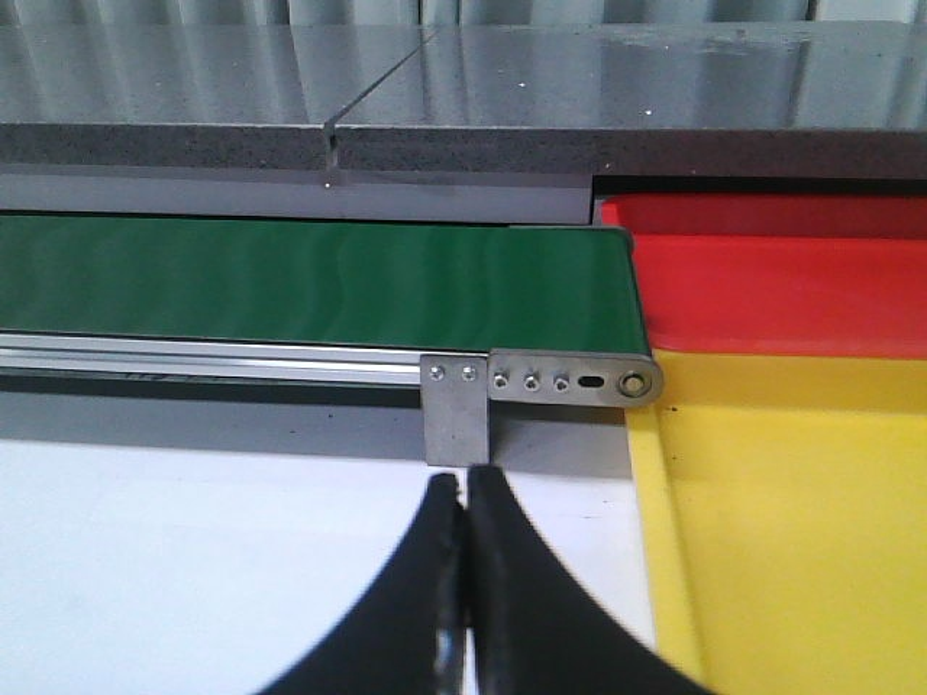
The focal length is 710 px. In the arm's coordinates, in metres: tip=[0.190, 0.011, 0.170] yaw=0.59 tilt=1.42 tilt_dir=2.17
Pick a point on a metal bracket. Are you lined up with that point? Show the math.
Metal bracket: pixel (455, 404)
Where the gripper would land if lowered straight down: below the picture
Offset right in the picture ~ -0.015 m
Offset up in the picture ~ 0.202 m
Picture right, in the arm's axes = (cos(yaw), sin(yaw)) = (cos(0.59), sin(0.59)) = (0.831, 0.556)
Picture up, in the arm's axes = (-sin(yaw), cos(yaw)) = (-0.556, 0.831)
Move = offset right * picture right + offset up * picture up = -0.015 * (0.831, 0.556) + 0.202 * (-0.556, 0.831) = (-0.125, 0.160) m
Goal = tip + move = (0.190, 0.011) + (-0.125, 0.160) = (0.065, 0.171) m
Distance to move = sqrt((-0.125)**2 + 0.160**2) = 0.203 m
Lined up (within 0.02 m)? 0.203 >= 0.02, so no
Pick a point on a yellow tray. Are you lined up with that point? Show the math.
Yellow tray: pixel (779, 466)
Where the gripper would land if lowered straight down: below the picture
Offset right in the picture ~ 0.145 m
Offset up in the picture ~ 0.197 m
Picture right, in the arm's axes = (cos(yaw), sin(yaw)) = (cos(0.59), sin(0.59)) = (0.831, 0.556)
Picture up, in the arm's axes = (-sin(yaw), cos(yaw)) = (-0.556, 0.831)
Move = offset right * picture right + offset up * picture up = 0.145 * (0.831, 0.556) + 0.197 * (-0.556, 0.831) = (0.011, 0.244) m
Goal = tip + move = (0.190, 0.011) + (0.011, 0.244) = (0.201, 0.255) m
Distance to move = sqrt(0.011**2 + 0.244**2) = 0.244 m
Lined up (within 0.02 m)? 0.244 >= 0.02, so no
